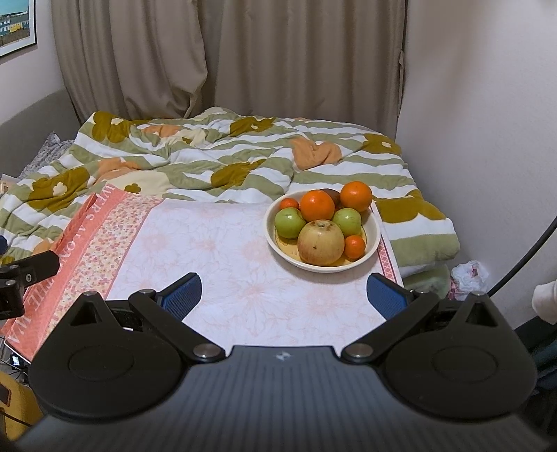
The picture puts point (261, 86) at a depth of 139.7cm.
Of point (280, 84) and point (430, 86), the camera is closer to point (430, 86).
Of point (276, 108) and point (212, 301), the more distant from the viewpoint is point (276, 108).
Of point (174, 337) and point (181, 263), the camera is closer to point (174, 337).
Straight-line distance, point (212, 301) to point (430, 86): 119.9cm.
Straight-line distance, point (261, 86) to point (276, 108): 16.9cm.
